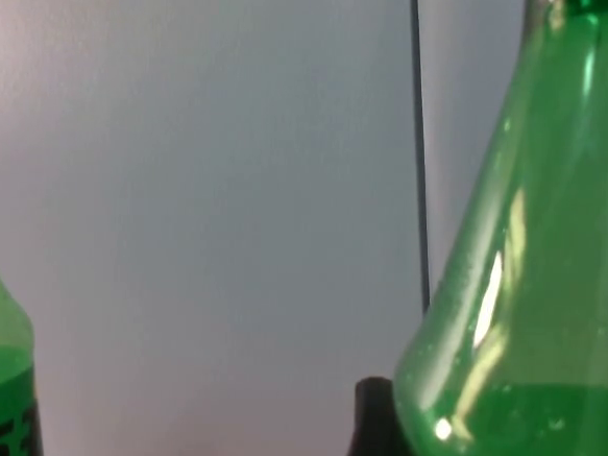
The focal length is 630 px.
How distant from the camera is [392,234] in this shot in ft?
0.825

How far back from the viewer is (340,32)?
24.9 cm

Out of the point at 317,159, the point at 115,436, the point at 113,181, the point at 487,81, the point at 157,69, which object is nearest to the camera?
the point at 487,81

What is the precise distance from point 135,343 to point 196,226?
0.255 ft

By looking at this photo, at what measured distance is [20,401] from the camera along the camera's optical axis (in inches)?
5.72

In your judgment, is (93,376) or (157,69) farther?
(93,376)

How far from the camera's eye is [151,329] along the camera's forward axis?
1.053 feet

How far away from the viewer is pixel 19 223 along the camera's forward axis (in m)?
0.357

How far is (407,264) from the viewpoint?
0.827ft

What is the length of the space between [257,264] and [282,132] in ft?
0.198

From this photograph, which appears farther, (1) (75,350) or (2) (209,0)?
(1) (75,350)

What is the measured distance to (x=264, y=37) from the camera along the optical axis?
0.266 m

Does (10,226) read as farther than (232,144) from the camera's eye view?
Yes

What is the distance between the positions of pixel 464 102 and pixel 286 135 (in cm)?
7.4

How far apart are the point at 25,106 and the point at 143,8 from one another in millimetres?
95

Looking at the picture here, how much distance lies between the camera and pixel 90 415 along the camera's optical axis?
1.155 feet

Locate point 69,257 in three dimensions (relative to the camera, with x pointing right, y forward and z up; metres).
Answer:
(-0.126, 0.341, -0.016)

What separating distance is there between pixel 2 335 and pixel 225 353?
0.496 feet

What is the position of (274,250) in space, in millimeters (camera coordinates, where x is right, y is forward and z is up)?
(-13, 279, -10)

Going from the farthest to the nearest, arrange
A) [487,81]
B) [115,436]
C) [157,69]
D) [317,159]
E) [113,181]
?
[115,436]
[113,181]
[157,69]
[317,159]
[487,81]

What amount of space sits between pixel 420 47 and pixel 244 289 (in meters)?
0.128

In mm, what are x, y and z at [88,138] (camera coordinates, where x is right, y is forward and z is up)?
(-109, 323, 45)

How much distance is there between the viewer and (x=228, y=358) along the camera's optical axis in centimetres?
30.0
